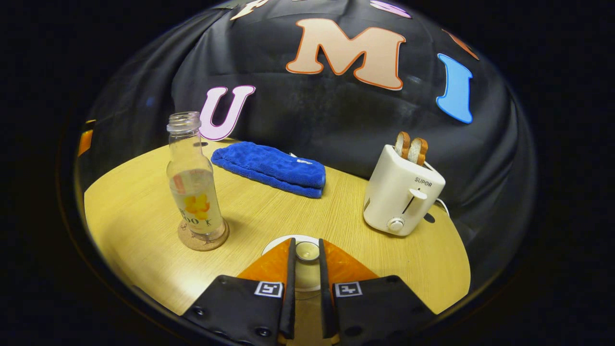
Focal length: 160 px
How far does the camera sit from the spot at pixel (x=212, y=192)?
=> Its depth is about 155 millimeters.
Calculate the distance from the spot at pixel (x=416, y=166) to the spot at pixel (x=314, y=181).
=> Around 216 millimeters, point to point.
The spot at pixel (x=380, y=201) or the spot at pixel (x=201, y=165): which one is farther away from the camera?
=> The spot at pixel (x=380, y=201) is more distant.
